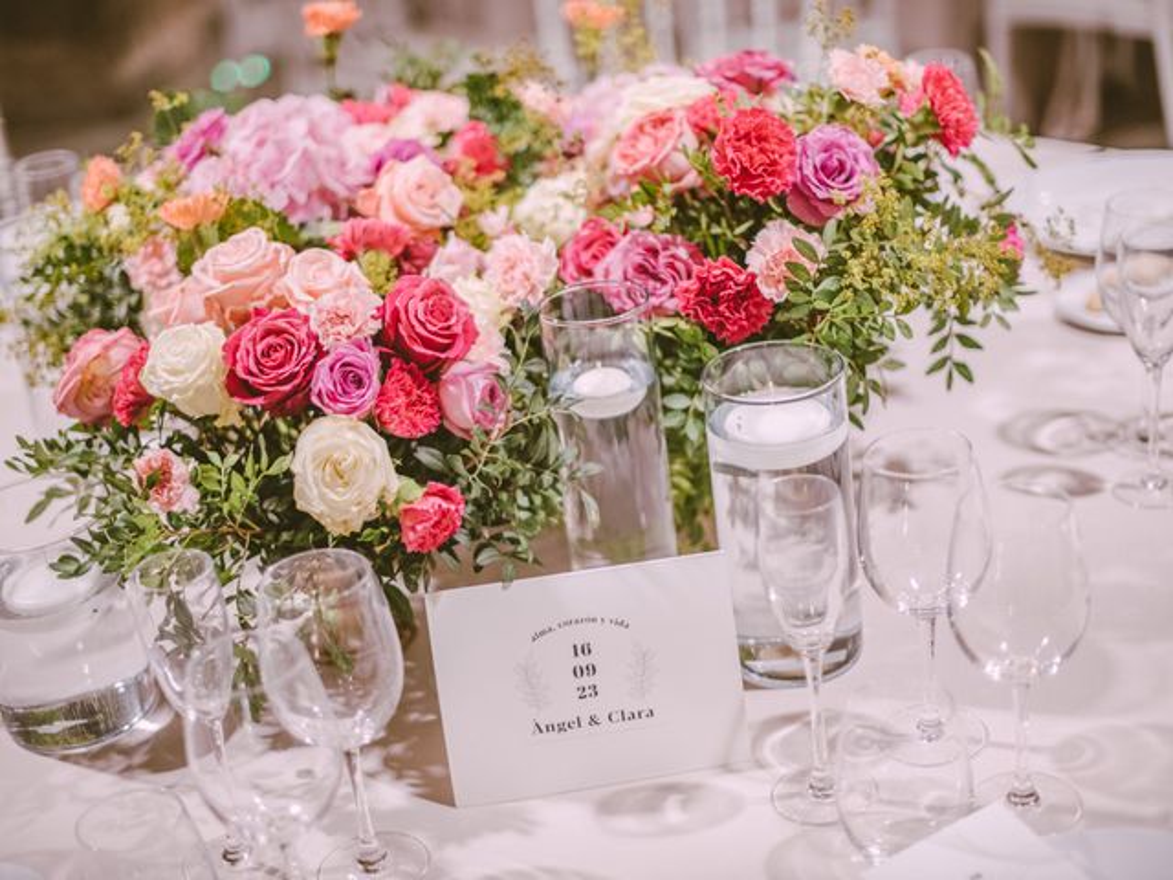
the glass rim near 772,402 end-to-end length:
0.1 meters
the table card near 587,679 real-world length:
0.2 meters
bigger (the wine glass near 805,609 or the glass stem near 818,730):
the wine glass
